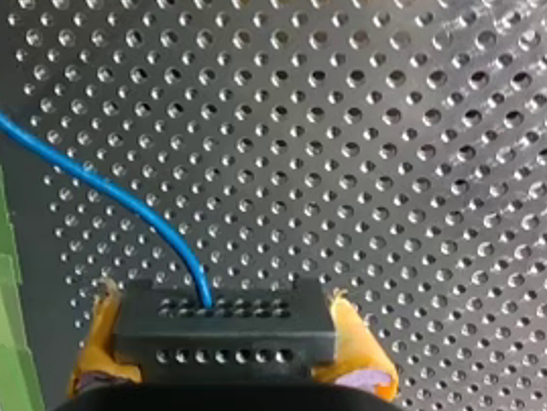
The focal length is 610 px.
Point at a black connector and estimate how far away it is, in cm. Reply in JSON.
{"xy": [228, 328], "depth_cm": 11.4}
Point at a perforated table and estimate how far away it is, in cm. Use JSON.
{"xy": [440, 180], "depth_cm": 34.3}
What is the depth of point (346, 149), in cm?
34.9
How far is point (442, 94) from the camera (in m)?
0.32
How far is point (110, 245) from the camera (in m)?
0.42
